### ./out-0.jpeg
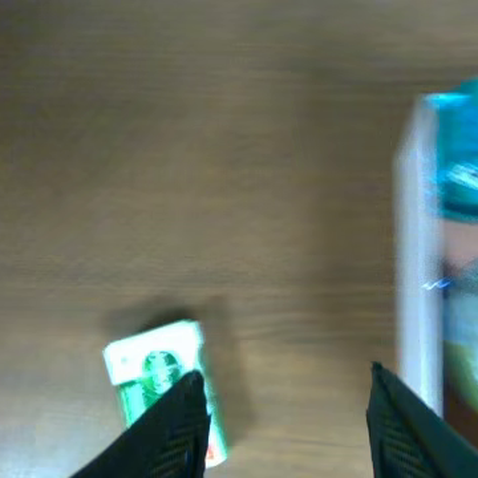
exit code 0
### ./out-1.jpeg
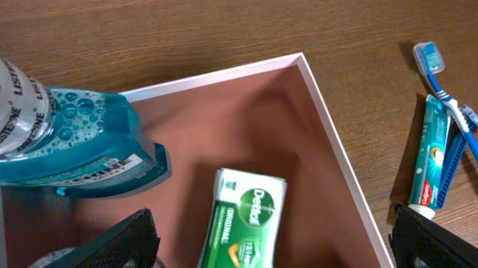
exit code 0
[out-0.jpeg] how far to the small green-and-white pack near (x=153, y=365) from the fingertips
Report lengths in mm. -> Distance is 195mm.
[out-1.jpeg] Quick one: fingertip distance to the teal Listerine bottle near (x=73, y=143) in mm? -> Close to 90mm.
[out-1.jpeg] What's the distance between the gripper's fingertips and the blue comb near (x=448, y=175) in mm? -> Looks like 254mm.
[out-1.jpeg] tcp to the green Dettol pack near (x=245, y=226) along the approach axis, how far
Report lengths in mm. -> Close to 88mm.
